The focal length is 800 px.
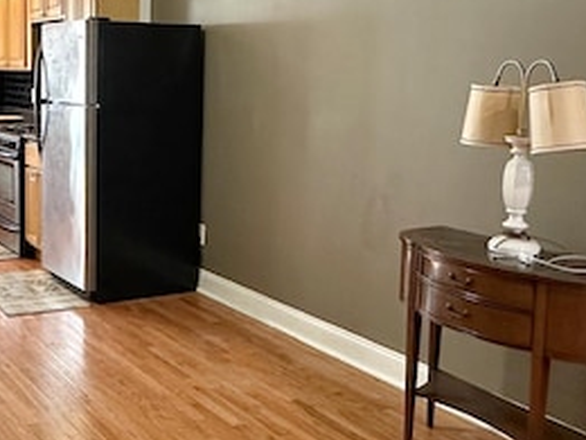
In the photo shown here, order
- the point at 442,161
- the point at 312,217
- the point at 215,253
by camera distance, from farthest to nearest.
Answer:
the point at 215,253 → the point at 312,217 → the point at 442,161

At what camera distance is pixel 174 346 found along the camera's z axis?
4.01 metres

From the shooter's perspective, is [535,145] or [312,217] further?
[312,217]

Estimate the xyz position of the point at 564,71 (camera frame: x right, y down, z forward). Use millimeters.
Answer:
(911, -523, 2986)

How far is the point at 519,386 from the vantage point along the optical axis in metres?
3.26

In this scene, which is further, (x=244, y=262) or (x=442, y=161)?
(x=244, y=262)

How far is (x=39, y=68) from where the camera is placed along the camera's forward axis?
4937 millimetres

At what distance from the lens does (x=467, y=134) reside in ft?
9.28

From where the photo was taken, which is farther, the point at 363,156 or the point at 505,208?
the point at 363,156

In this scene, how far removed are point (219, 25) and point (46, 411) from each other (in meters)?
2.49

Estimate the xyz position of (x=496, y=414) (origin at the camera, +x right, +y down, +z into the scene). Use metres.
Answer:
(0.65, 0.64, 2.93)

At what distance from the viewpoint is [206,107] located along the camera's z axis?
482 centimetres

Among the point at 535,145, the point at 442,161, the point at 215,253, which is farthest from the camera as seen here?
the point at 215,253

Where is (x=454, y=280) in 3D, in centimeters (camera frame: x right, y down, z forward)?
(50, 19, 276)

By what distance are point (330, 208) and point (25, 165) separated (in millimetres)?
2495

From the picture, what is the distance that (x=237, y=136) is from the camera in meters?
4.59

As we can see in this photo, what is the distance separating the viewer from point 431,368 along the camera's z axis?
317cm

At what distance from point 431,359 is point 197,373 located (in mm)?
1072

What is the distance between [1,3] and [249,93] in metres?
3.37

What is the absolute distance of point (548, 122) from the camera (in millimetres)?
2580

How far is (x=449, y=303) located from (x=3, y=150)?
3981 millimetres

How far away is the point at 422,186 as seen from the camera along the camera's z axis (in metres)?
3.54

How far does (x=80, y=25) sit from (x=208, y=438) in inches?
98.5
